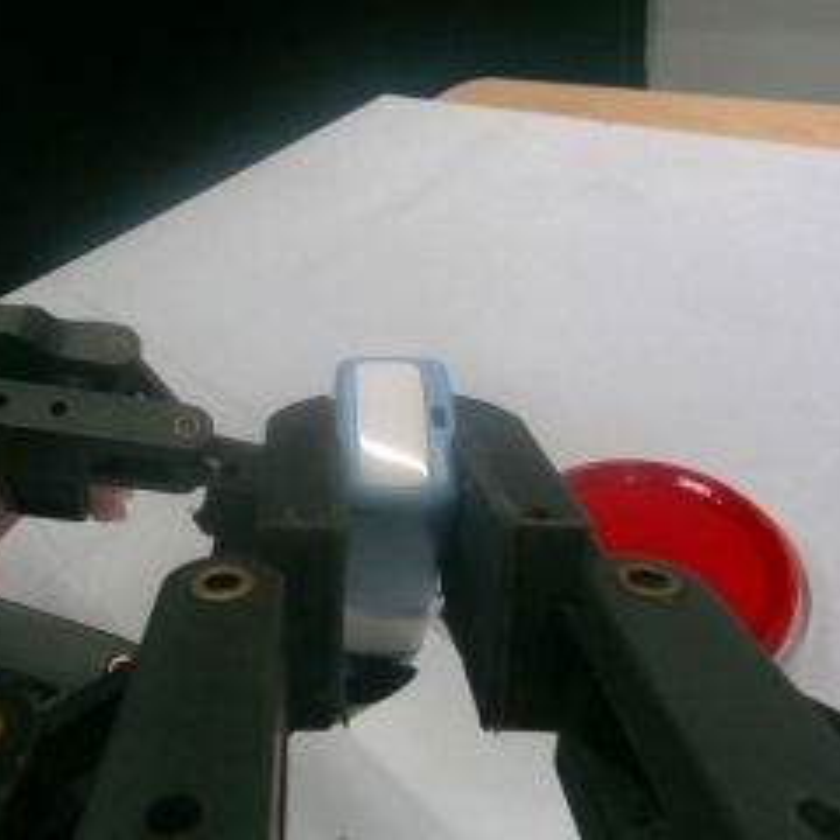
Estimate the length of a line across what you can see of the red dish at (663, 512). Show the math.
Real size ≈ 6.7 cm
Opposite edges: (583, 465), (805, 605)
Apparent size = √((805 − 583)² + (605 − 465)²) = 262 px
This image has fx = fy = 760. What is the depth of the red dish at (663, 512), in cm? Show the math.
Distance = focal length × real size / apparent size = 760 × 6.7 / 262 = 19.4 cm
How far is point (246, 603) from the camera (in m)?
0.066
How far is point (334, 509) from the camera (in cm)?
7.6
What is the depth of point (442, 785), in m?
0.183
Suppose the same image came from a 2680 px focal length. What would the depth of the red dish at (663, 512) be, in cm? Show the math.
Distance = focal length × real size / apparent size = 2680 × 6.7 / 262 = 68.5 cm
